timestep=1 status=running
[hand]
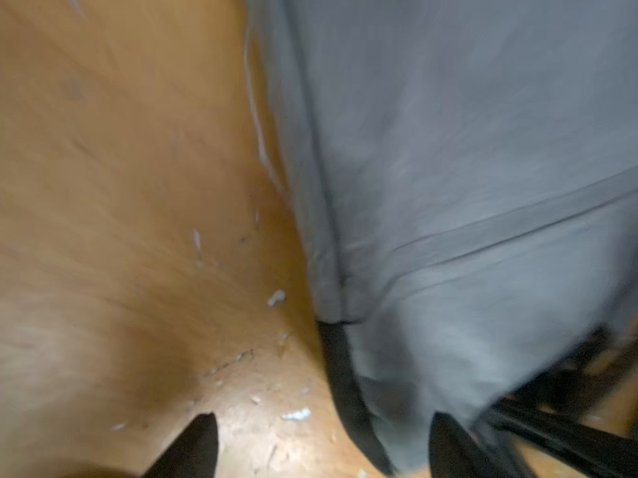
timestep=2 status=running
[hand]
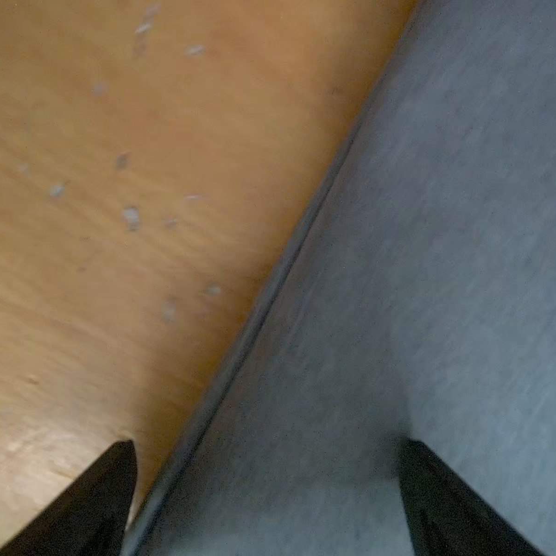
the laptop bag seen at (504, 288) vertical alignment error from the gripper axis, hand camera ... Up 4.3 cm
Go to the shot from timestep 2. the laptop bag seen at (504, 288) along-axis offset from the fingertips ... 1.8 cm
